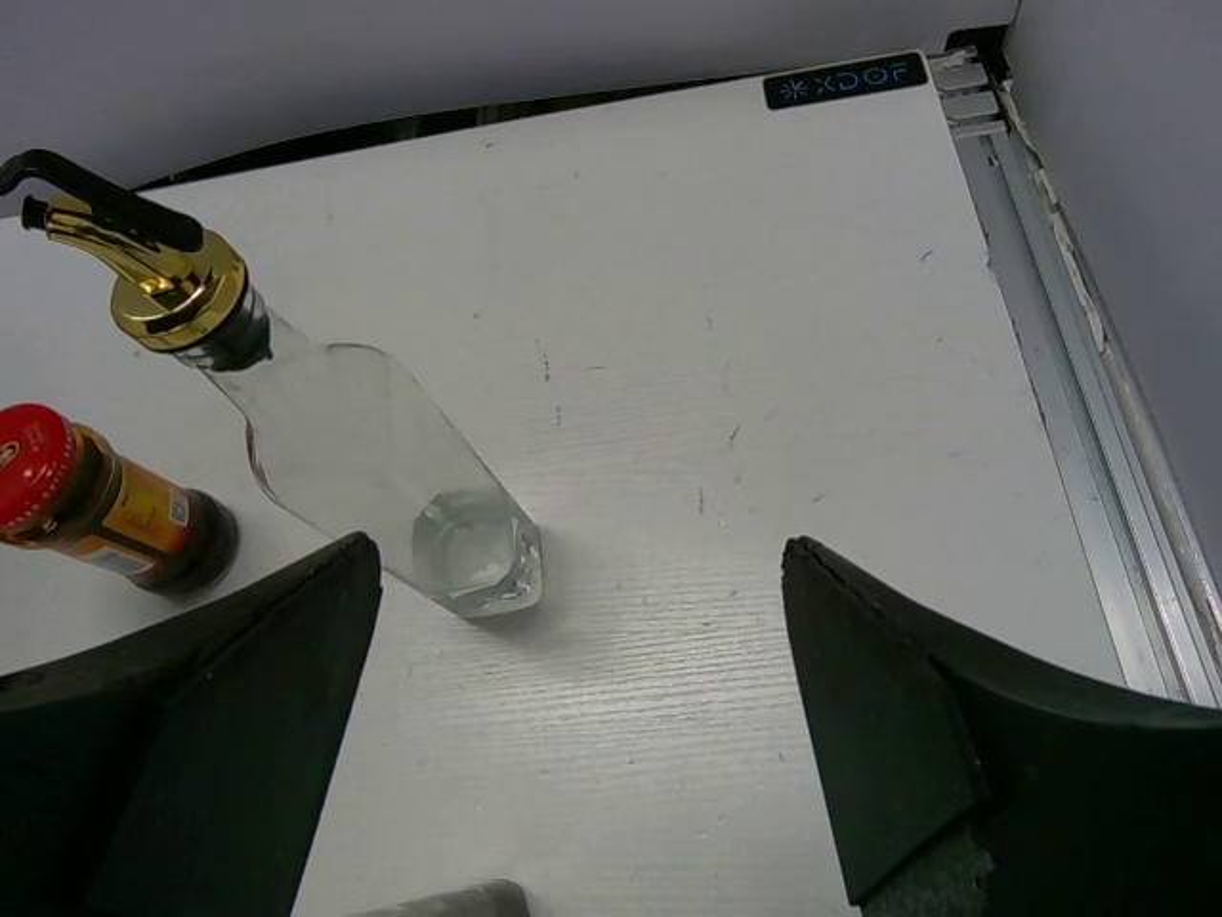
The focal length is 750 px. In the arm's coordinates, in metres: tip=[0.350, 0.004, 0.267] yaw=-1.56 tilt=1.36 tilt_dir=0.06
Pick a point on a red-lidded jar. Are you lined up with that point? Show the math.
Red-lidded jar: at (83, 501)
Where the gripper would land if lowered straight down: (698, 728)
Error right in the picture ~ -0.284 m
Error up in the picture ~ 0.093 m
Picture right, in the arm's axes = (cos(yaw), sin(yaw)) = (cos(-1.56), sin(-1.56)) = (0.011, -1.000)
Picture up, in the arm's axes = (-sin(yaw), cos(yaw)) = (1.000, 0.011)
Move = error right * picture right + error up * picture up = -0.284 * (0.011, -1.000) + 0.093 * (1.000, 0.011) = (0.090, 0.285) m
Goal = tip + move = (0.350, 0.004) + (0.090, 0.285) = (0.440, 0.289) m
Length of the move = sqrt(0.090**2 + 0.285**2) = 0.299 m
Lined up (within 0.02 m)? 0.299 >= 0.02, so no
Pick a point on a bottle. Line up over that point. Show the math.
Bottle: at (350, 444)
Where the gripper would land if lowered straight down: (698, 728)
Error right in the picture ~ -0.096 m
Error up in the picture ~ 0.068 m
Picture right, in the arm's axes = (cos(yaw), sin(yaw)) = (cos(-1.56), sin(-1.56)) = (0.011, -1.000)
Picture up, in the arm's axes = (-sin(yaw), cos(yaw)) = (1.000, 0.011)
Move = error right * picture right + error up * picture up = -0.096 * (0.011, -1.000) + 0.068 * (1.000, 0.011) = (0.067, 0.097) m
Goal = tip + move = (0.350, 0.004) + (0.067, 0.097) = (0.417, 0.101) m
Length of the move = sqrt(0.067**2 + 0.097**2) = 0.118 m
Lined up before moving (within 0.02 m)? 0.118 >= 0.02, so no
